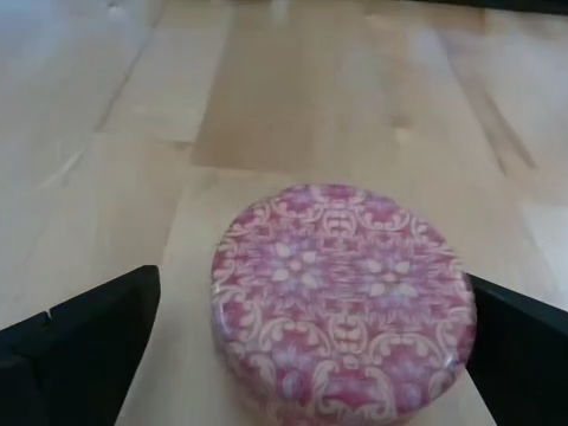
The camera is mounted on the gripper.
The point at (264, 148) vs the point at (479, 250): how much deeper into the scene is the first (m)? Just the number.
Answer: 0.027
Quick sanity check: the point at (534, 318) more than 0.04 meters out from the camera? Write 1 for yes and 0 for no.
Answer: 1
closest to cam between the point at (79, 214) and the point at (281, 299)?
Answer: point at (281, 299)
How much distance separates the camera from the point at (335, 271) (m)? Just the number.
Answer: 0.089
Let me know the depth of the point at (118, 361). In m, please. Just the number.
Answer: 0.082
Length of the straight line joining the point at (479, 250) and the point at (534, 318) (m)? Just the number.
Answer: 0.081
